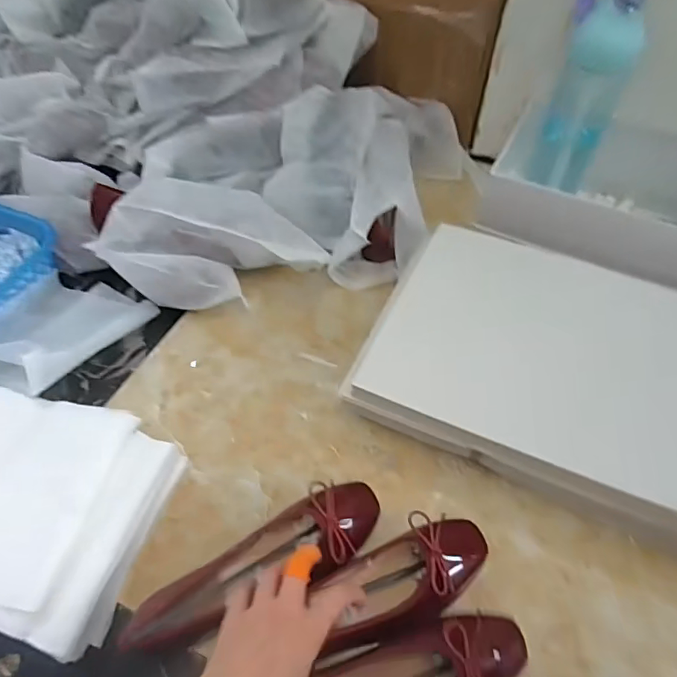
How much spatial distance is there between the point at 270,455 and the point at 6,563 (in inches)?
10.30

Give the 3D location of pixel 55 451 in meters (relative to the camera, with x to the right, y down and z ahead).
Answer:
(-0.291, 0.119, 0.511)

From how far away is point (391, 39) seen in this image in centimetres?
81.7

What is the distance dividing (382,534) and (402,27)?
2.378ft

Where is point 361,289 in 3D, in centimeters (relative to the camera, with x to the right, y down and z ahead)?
(3.1, -6.1, 68.6)

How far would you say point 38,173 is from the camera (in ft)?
2.268

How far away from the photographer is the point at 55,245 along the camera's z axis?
0.703 meters

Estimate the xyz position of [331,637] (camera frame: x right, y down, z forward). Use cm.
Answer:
(-0.6, 23.4, 37.2)

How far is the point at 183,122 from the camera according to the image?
736 millimetres

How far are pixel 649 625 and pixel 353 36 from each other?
80.6cm

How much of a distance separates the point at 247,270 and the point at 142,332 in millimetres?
164

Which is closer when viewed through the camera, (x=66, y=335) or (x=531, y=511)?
(x=531, y=511)

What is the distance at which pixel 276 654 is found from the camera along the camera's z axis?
347mm

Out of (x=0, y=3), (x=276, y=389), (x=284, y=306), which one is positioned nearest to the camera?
(x=276, y=389)

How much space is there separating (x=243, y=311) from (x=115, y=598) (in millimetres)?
350

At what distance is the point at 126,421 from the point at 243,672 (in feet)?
0.942

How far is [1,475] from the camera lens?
503mm

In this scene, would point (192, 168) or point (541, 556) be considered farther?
point (192, 168)

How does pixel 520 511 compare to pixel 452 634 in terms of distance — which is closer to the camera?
pixel 452 634

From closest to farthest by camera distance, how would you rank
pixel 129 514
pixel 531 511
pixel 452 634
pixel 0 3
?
1. pixel 452 634
2. pixel 129 514
3. pixel 531 511
4. pixel 0 3

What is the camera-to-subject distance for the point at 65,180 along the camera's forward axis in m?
0.703

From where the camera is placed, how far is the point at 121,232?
0.615m

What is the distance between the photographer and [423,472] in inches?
20.83
